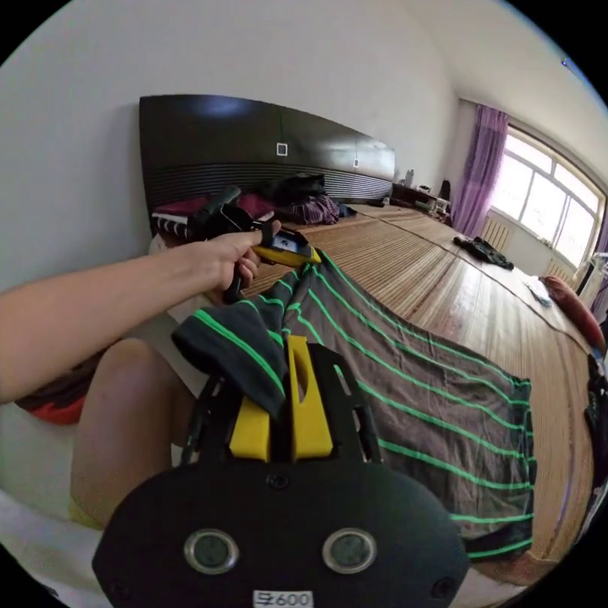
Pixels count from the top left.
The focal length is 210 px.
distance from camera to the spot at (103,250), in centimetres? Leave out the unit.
74.0

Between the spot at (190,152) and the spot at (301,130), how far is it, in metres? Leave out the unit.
0.706

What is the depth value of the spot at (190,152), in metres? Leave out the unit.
0.748

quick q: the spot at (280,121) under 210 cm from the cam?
Yes.

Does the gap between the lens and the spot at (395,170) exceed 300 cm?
No.

